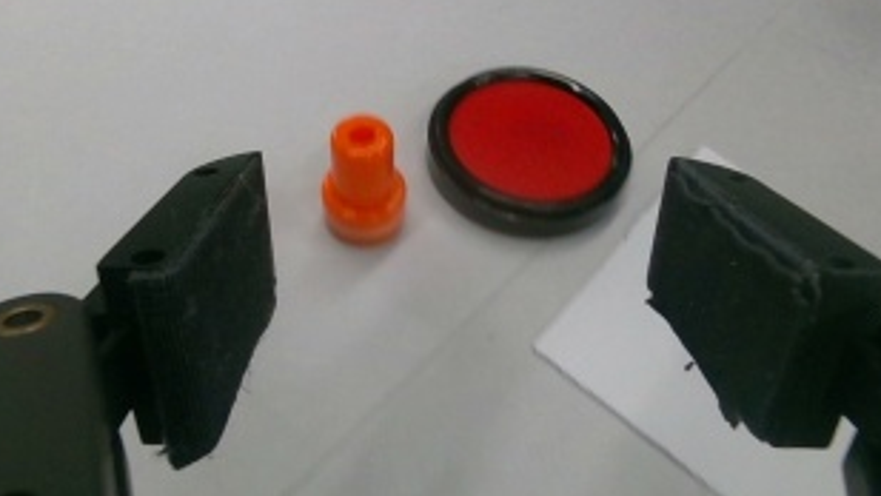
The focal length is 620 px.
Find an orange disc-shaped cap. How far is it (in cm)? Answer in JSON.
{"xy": [366, 183], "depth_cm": 17.9}
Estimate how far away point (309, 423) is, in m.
0.158
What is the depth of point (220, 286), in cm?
8.8
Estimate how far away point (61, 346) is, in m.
0.068
